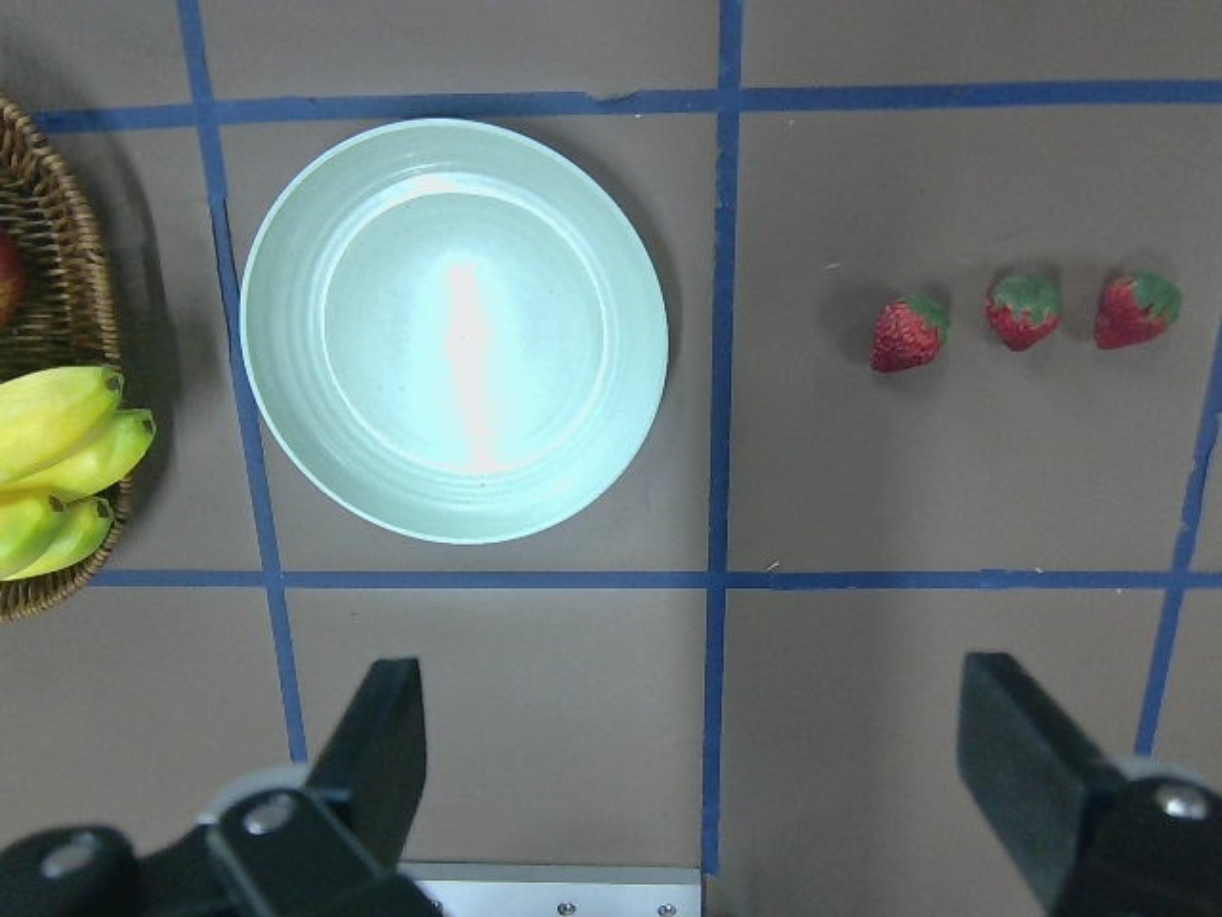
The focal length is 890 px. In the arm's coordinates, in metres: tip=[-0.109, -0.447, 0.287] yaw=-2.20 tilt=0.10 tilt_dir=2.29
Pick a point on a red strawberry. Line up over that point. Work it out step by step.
Red strawberry: at (909, 329)
Spot straight below the gripper: (675, 356)
Gap right in the picture ≈ 0.105 m
Gap up in the picture ≈ 0.017 m
Picture right, in the arm's axes = (cos(yaw), sin(yaw)) = (cos(-2.20), sin(-2.20)) = (-0.589, -0.808)
Picture up, in the arm's axes = (-sin(yaw), cos(yaw)) = (0.808, -0.589)
Move = gap right × picture right + gap up × picture up = 0.105 × (-0.589, -0.808) + 0.017 × (0.808, -0.589) = (-0.048, -0.095) m
Target = tip + move = (-0.109, -0.447) + (-0.048, -0.095) = (-0.157, -0.542) m
Length of the move = √((-0.048)² + (-0.095)²) = 0.106 m
Lined up before moving (within 0.02 m)? 0.106 ≥ 0.02, so no
